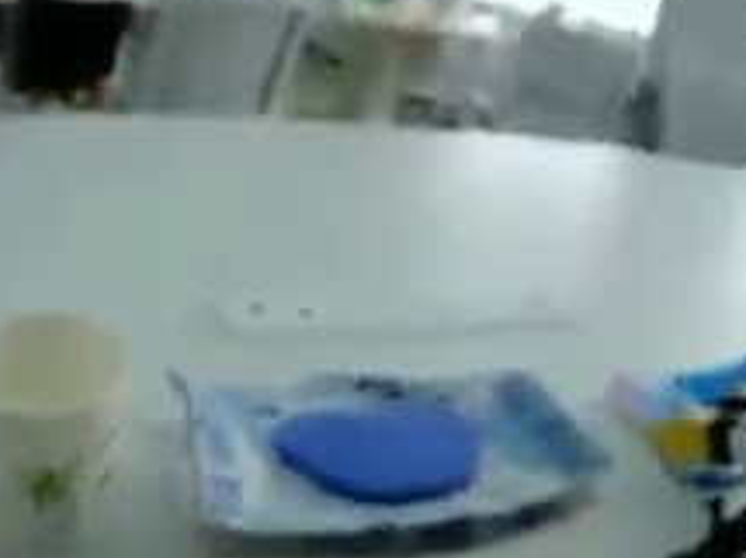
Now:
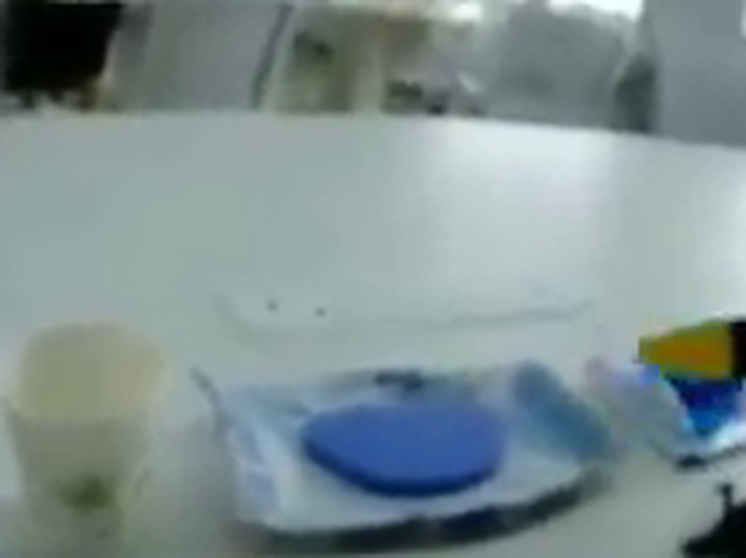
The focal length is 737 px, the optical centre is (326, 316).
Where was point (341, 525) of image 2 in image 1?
[310, 529]
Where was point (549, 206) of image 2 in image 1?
[549, 218]
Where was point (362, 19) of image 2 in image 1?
[373, 30]
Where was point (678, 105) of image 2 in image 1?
[684, 123]
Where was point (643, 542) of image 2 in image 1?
[625, 557]
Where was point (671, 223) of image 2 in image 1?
[673, 238]
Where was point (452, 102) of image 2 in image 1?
[463, 115]
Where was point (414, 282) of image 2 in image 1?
[404, 289]
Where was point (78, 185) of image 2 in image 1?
[72, 184]
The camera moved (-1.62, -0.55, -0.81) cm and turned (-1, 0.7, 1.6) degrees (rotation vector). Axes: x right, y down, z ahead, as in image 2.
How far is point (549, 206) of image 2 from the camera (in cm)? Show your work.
Same point in image 1: (549, 218)
Lens distortion: too large to triangulate
Depth by eye ≈ 78.9 cm
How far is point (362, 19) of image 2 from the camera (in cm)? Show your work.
Same point in image 1: (373, 30)
Lens distortion: too large to triangulate
Depth by eye ≈ 320.7 cm
